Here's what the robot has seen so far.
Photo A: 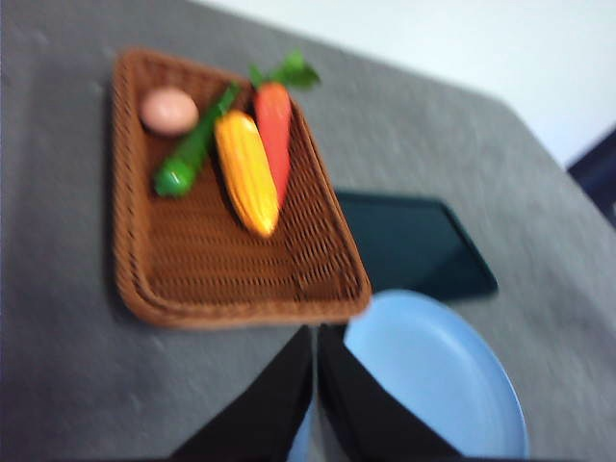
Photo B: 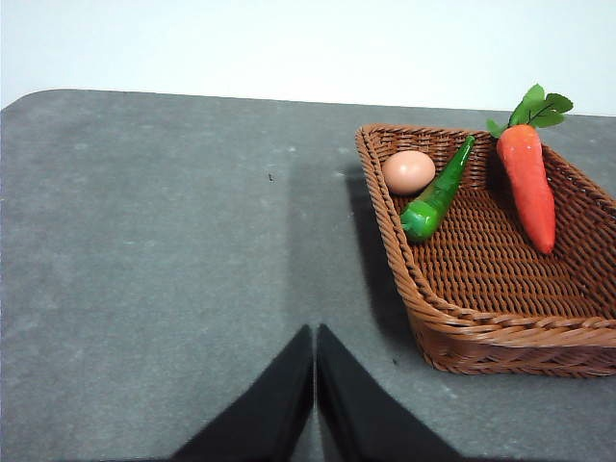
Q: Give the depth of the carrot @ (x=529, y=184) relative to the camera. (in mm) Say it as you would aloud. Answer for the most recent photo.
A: Three hundred ninety millimetres
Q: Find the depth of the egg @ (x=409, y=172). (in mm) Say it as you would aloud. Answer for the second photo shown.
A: Four hundred seventeen millimetres
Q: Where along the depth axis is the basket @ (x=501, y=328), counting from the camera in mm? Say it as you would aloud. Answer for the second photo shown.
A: Two hundred sixteen millimetres
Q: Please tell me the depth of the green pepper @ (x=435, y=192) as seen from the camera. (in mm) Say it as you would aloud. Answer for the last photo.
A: Three hundred eighty-two millimetres
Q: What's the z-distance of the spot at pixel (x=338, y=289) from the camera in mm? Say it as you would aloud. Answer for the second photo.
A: Three hundred twenty-nine millimetres
